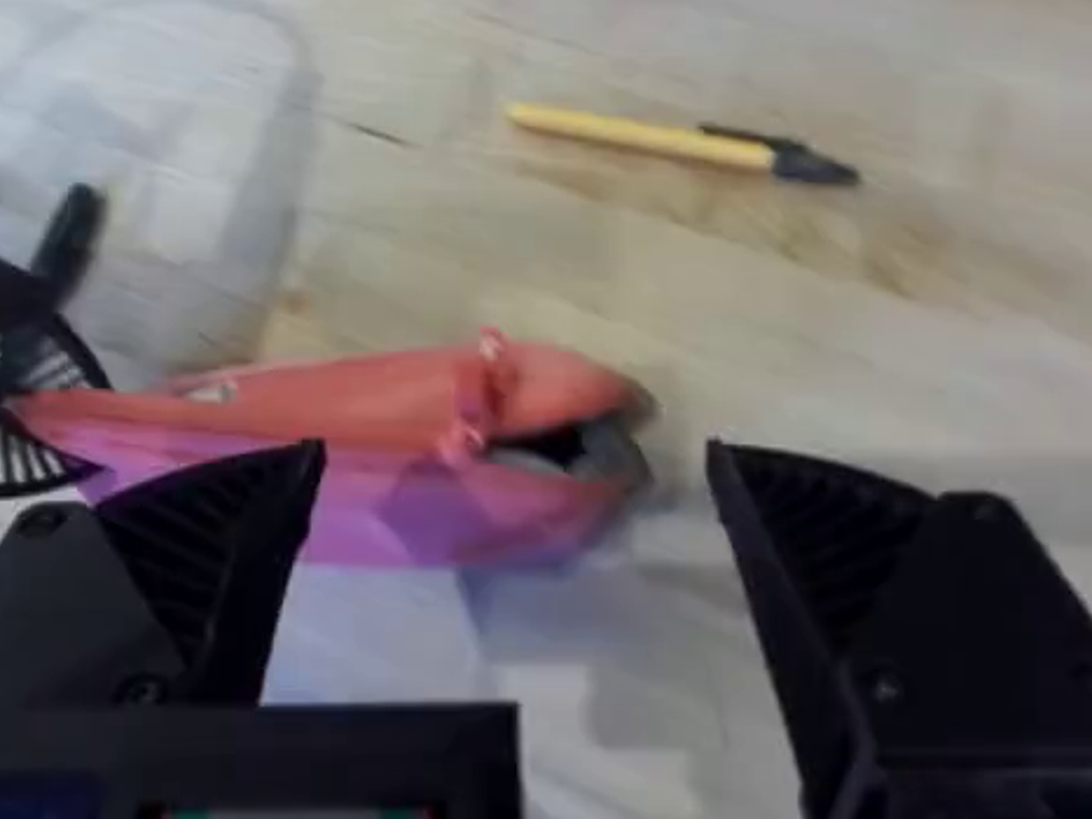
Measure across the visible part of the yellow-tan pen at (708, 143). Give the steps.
True span ≈ 14.5 cm
Opposite edges: (511, 105), (853, 172)
Span in pixels = √((853 - 511)² + (172 - 105)²) = 349 px
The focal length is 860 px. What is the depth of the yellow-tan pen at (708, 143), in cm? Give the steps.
Distance = focal length · true span / span in pixels = 860 · 14.5 / 349 = 35.7 cm
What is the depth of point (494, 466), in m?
0.28
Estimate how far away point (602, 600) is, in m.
0.34
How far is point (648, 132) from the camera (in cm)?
35.8
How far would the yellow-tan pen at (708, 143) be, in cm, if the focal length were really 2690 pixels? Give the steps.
Distance = focal length · true span / span in pixels = 2690 · 14.5 / 349 = 111.8 cm
